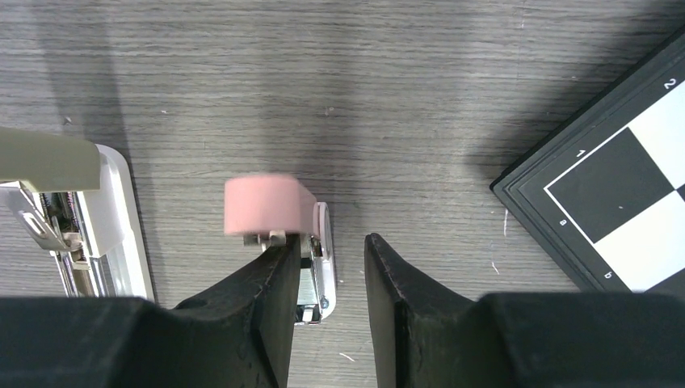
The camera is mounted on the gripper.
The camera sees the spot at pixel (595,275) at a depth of six inches.
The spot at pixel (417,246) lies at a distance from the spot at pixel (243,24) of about five inches.
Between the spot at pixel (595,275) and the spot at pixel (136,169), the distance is eight inches.
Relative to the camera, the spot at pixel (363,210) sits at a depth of seven inches.
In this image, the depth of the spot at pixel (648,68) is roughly five inches.
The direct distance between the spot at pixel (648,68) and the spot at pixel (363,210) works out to five inches.
